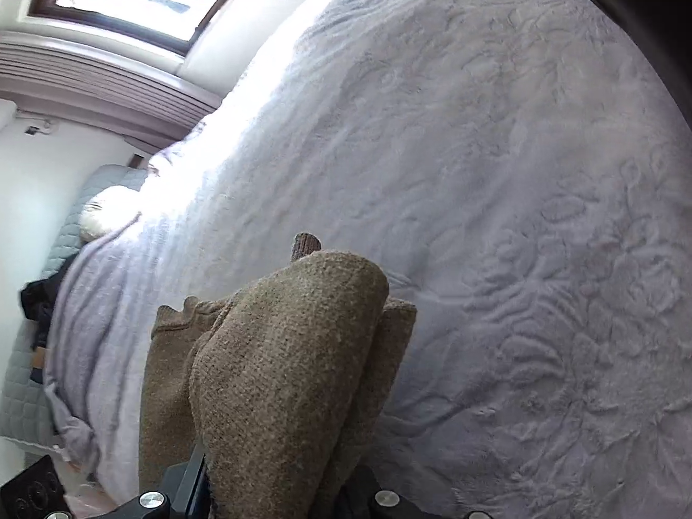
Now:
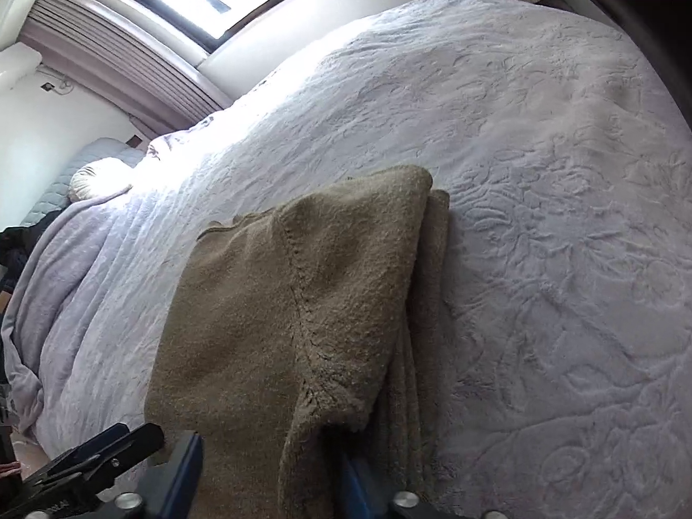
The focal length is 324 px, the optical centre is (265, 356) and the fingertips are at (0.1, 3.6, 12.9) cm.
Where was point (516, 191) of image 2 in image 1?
[578, 301]
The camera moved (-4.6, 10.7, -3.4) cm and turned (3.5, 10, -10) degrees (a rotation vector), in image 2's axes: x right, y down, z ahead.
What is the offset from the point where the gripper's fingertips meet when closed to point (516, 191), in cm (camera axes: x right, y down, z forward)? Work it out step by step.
In image 1: (578, 301)
Lens distortion: too large to triangulate
Depth ≈ 13.6 cm
Right of the camera ≈ 15.7 cm
Down from the camera ≈ -10.3 cm
From the fingertips = (right, down, depth) - fingertips = (15.7, -10.3, 13.6) - (0.1, 3.6, 12.9) = (15.6, -13.9, 0.7) cm
If I closed now, would that point be between the fingertips? no
